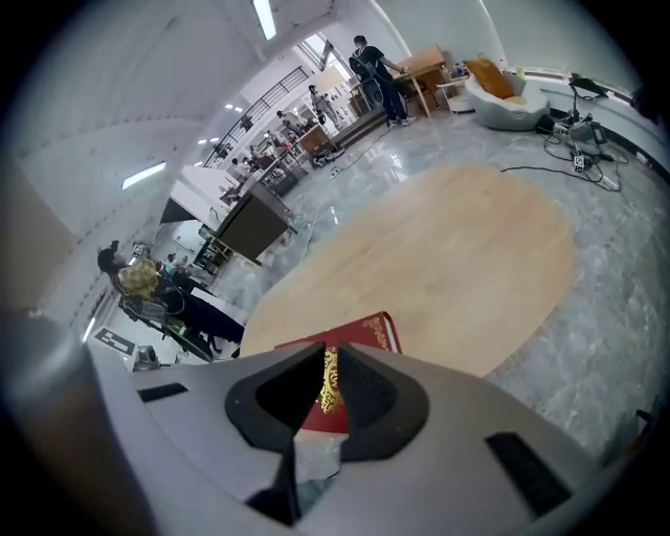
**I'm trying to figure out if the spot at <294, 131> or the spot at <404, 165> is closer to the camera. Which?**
the spot at <404, 165>

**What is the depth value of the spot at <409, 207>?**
about 38 cm

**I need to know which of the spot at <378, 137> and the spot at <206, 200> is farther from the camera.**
the spot at <206, 200>

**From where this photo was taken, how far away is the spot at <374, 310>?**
about 30 cm

